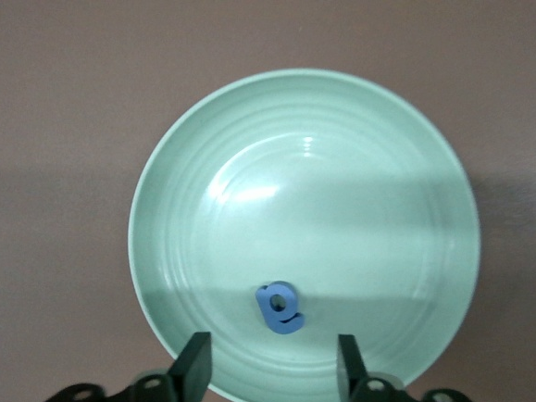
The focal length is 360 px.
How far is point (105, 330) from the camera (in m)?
0.247
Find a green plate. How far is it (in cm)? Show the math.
Position in the image: (305, 178)
Edge pixels: (143, 308), (464, 172)
Size in pixels = √((464 − 143)² + (308 − 172)²) = 349 px
True size ≈ 19.8 cm
Depth = focal length × true size ÷ size in pixels = 360 × 19.8 ÷ 349 = 20.4 cm
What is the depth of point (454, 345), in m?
0.227
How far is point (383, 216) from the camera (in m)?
0.217
